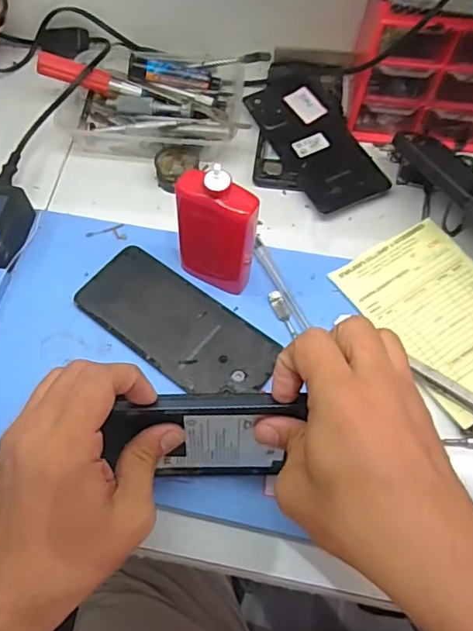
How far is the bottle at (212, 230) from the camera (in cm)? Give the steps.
Opposite edges: (217, 166), (227, 292)
Physical size ≈ 9.3 cm
Size in the image = √((227 − 217)² + (292 − 166)²) = 126 px
Focal length ≈ 530 px
Distance from the camera = focal length × physical size / size in the image = 530 × 9.3 / 126 = 39.1 cm
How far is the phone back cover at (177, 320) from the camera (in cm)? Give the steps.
Opposite edges: (96, 274), (261, 389)
Physical size ≈ 15.7 cm
Size in the image = √((261 − 96)² + (389 − 274)²) = 201 px
Distance from the camera = focal length × physical size / size in the image = 530 × 15.7 / 201 = 41.4 cm
